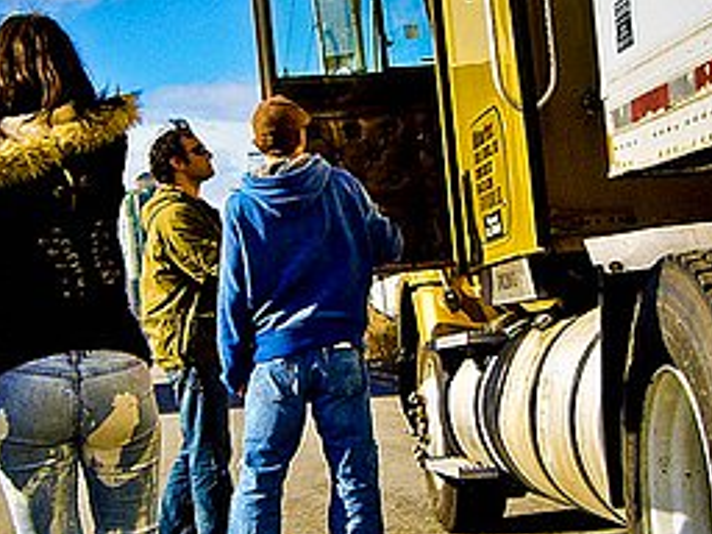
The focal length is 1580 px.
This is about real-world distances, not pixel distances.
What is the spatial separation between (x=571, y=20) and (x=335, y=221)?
1.24 meters

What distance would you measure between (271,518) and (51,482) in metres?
2.01

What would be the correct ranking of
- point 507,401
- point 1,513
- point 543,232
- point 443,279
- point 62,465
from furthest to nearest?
point 1,513 > point 443,279 > point 507,401 > point 543,232 > point 62,465

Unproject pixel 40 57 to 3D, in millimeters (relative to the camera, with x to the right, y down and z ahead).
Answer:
(-848, -563, 4255)

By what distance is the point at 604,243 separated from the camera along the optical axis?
5.18m

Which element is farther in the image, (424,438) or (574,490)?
(424,438)

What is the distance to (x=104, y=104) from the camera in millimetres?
4248

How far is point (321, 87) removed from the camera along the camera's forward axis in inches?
340

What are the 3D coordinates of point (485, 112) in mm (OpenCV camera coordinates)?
(495, -591, 6154)

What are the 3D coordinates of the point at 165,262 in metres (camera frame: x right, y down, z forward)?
(-0.86, -0.02, 7.15)

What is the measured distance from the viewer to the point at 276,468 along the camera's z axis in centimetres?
605

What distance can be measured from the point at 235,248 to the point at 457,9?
1386 millimetres

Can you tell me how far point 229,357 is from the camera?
6.23 metres

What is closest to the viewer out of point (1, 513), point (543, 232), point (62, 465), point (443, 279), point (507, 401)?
point (62, 465)

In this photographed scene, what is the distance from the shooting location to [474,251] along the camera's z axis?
6708 millimetres

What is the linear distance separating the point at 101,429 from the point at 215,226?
310cm

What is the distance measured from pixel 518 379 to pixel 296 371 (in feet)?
3.00

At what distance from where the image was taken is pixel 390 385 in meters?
24.9

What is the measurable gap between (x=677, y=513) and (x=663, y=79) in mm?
1182

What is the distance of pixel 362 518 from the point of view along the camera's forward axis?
6.00m

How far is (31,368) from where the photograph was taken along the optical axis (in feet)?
13.3

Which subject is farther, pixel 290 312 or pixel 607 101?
pixel 290 312

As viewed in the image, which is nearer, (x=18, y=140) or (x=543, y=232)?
(x=18, y=140)
